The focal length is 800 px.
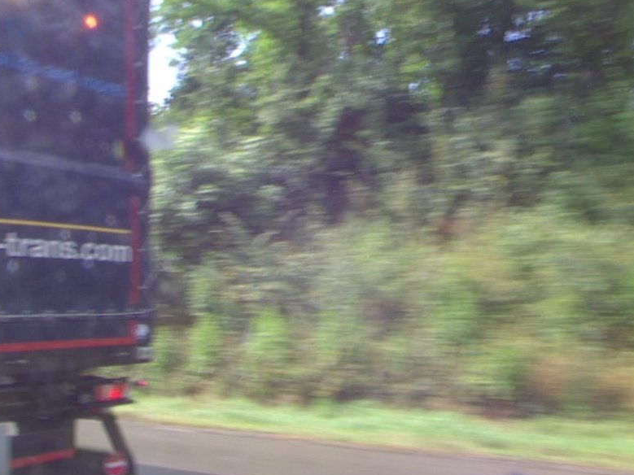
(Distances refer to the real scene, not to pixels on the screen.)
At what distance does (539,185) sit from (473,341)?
460 cm

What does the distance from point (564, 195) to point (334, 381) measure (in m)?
5.42

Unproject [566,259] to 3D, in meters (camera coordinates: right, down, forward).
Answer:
(3.67, 0.30, 11.62)

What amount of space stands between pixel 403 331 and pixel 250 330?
134 inches

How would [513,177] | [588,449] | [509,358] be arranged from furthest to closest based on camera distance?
[513,177]
[509,358]
[588,449]

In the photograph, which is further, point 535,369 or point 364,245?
point 364,245

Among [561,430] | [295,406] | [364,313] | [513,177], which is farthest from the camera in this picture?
[513,177]

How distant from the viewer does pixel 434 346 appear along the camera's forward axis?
12.3m

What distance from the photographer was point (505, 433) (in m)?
9.06

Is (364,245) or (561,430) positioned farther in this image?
(364,245)

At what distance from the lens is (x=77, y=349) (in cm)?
530

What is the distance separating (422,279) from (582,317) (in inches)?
104

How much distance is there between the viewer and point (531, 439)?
8.64 meters

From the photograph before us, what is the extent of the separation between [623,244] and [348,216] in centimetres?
752

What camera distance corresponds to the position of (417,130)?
61.4 ft

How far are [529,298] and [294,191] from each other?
8.20 meters

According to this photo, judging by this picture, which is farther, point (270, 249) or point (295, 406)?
point (270, 249)

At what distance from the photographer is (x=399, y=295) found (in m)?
13.6

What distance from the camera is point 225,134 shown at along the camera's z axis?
21.1 metres

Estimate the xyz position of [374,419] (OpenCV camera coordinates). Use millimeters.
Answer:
(822, 2451, 11024)

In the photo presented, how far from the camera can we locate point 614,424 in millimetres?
9930

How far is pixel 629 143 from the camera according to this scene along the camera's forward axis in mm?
15080

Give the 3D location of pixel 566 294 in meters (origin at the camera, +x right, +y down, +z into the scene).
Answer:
(3.77, 0.82, 11.88)
